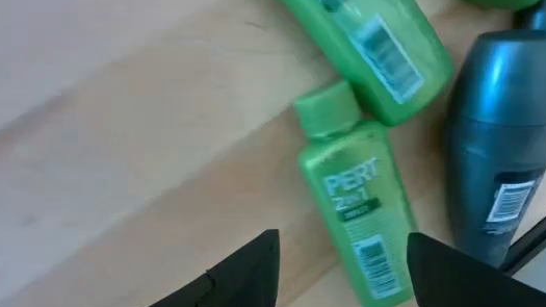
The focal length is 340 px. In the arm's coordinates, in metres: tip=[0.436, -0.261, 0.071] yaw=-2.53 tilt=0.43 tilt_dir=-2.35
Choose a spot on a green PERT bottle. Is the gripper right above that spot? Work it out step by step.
Green PERT bottle: pixel (353, 219)
Going straight down, the gripper lands at: (292, 203)
Gap right in the picture ≈ 0.014 m
Gap up in the picture ≈ 0.000 m
Picture right, in the arm's axes = (cos(yaw), sin(yaw)) = (cos(-2.53), sin(-2.53)) = (-0.819, -0.574)
Picture up, in the arm's axes = (-sin(yaw), cos(yaw)) = (0.574, -0.819)
Move = gap right * picture right + gap up * picture up = 0.014 * (-0.819, -0.574) + 0.000 * (0.574, -0.819) = (-0.011, -0.008) m
New position = tip + move = (0.436, -0.261) + (-0.011, -0.008) = (0.425, -0.269) m
Distance to move = sqrt((-0.011)^2 + (-0.008)^2) = 0.014 m
Lined up (within 0.02 m)? 0.014 < 0.02, so yes
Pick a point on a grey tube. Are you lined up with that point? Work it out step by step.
Grey tube: pixel (503, 132)
Going straight down, the gripper lands at: (292, 203)
Gap right in the picture ≈ 0.072 m
Gap up in the picture ≈ 0.033 m
Picture right, in the arm's axes = (cos(yaw), sin(yaw)) = (cos(-2.53), sin(-2.53)) = (-0.819, -0.574)
Picture up, in the arm's axes = (-sin(yaw), cos(yaw)) = (0.574, -0.819)
Move = gap right * picture right + gap up * picture up = 0.072 * (-0.819, -0.574) + 0.033 * (0.574, -0.819) = (-0.040, -0.068) m
New position = tip + move = (0.436, -0.261) + (-0.040, -0.068) = (0.396, -0.329) m
Distance to move = sqrt((-0.040)^2 + (-0.068)^2) = 0.079 m
Lined up (within 0.02 m)? 0.079 >= 0.02, so no
